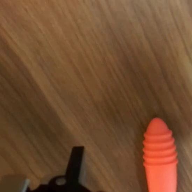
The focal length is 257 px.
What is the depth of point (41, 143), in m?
0.189
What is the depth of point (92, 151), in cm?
19.2
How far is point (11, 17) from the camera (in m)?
0.162
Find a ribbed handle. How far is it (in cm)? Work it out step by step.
Position in the image: (160, 175)
Endpoints: (143, 164), (177, 164)
Apparent span = 177 - 143 = 34 px
Actual span ≈ 2.4 cm
Distance = focal length * actual span / apparent span = 257 * 2.4 / 34 = 18.1 cm
